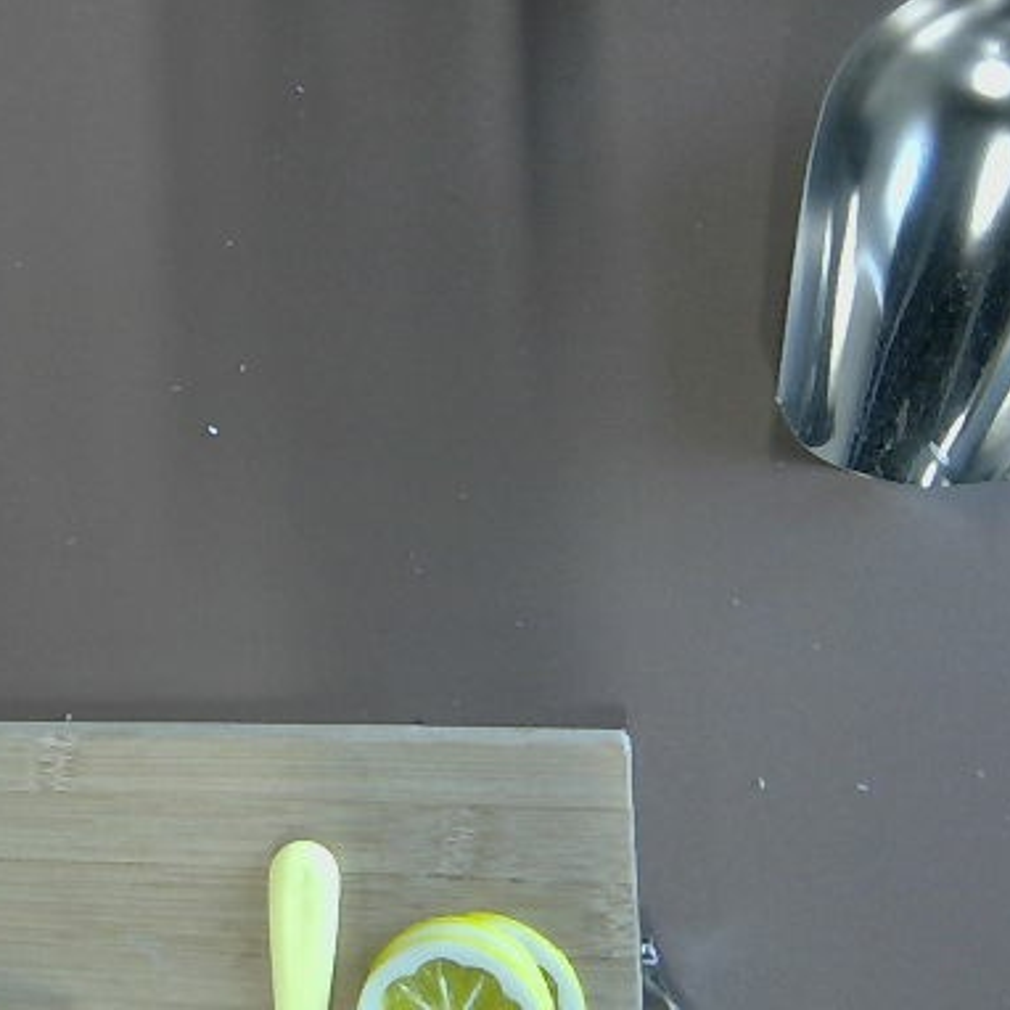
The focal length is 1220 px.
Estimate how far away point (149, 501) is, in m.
0.416
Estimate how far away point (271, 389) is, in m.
0.409
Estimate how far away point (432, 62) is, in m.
0.404
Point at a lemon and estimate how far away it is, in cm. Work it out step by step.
Pixel: (448, 963)
Endpoints: (376, 963), (538, 963)
Apparent size = 538 - 376 = 162 px
Actual size ≈ 4.8 cm
Distance from the camera = focal length · actual size / apparent size = 1220 · 4.8 / 162 = 36.1 cm
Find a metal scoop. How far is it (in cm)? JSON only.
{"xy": [1000, 157], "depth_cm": 34.2}
